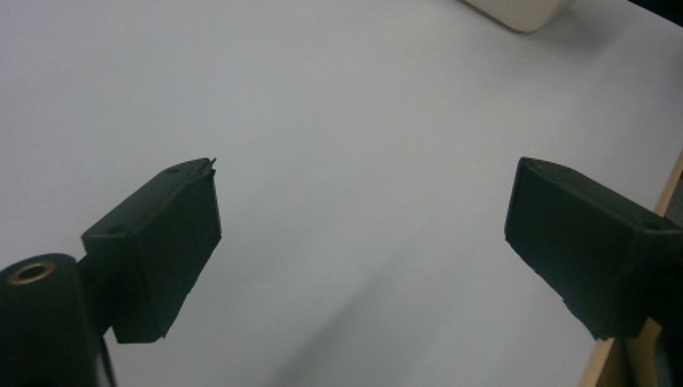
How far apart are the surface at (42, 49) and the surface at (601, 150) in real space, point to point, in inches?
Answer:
approximately 15.6 inches
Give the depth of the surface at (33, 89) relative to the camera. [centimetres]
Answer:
approximately 20.3 centimetres
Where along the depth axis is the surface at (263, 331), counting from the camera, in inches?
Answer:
approximately 5.9 inches
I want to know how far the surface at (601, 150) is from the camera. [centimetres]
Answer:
approximately 26.3 centimetres
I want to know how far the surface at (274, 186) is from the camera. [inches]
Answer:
approximately 7.6 inches
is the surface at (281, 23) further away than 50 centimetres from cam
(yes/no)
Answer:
no
